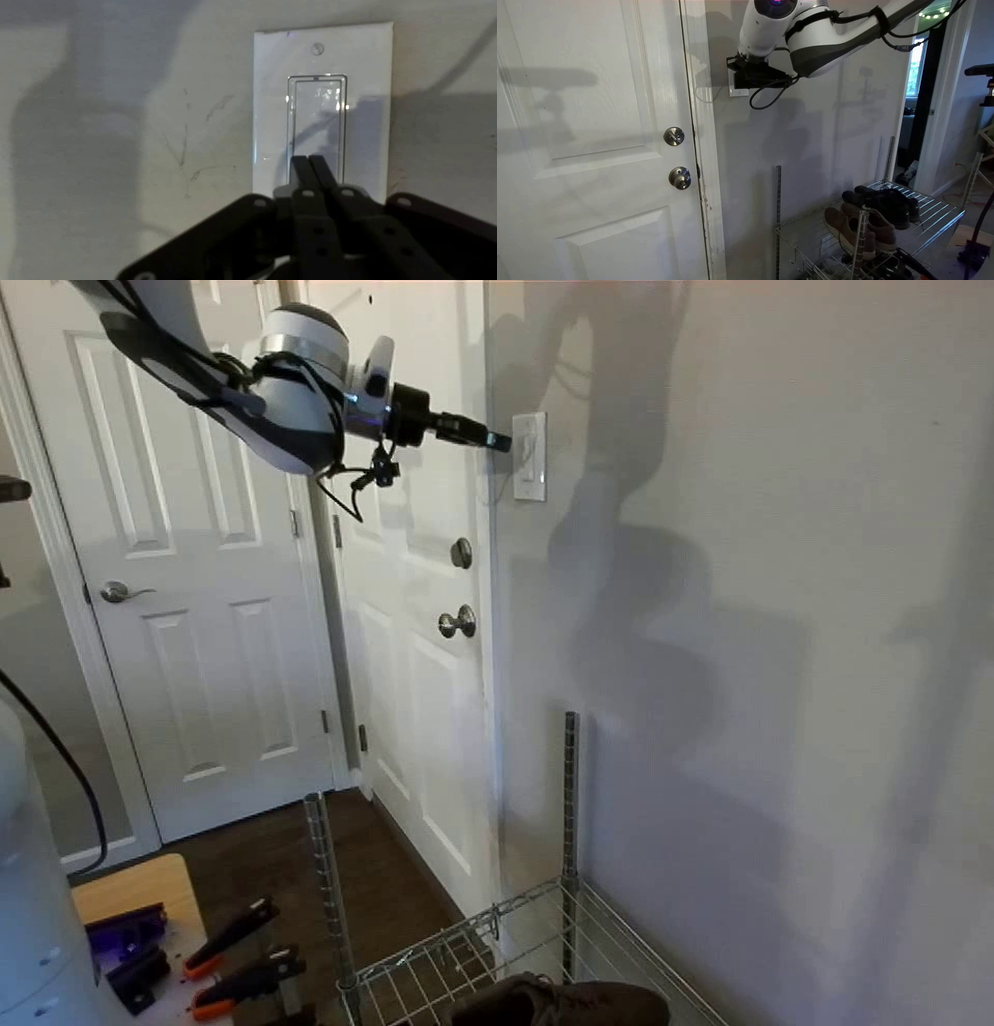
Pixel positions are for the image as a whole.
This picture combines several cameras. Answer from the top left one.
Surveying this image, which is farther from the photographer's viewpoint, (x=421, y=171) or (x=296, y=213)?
(x=421, y=171)

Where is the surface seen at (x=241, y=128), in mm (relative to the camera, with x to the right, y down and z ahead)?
(-5, -7, 222)

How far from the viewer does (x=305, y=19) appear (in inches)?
8.02

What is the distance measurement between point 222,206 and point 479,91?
0.164 meters

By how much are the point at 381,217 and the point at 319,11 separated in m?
0.137

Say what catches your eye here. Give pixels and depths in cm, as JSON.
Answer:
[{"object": "switch", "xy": [322, 58], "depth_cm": 19.7}]

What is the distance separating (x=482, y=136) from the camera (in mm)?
179

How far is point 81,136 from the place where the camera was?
265 mm

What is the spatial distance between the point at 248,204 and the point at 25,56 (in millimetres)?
252

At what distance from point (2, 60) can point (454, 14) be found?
32.3cm

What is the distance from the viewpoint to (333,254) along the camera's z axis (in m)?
0.087

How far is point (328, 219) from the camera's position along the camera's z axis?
0.339 ft

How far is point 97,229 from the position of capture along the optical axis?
26.9 cm

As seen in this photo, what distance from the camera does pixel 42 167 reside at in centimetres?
28.1

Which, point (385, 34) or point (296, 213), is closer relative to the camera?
point (296, 213)

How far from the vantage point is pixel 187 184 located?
0.239m

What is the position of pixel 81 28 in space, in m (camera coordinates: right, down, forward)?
(-0.122, -0.082, 0.255)
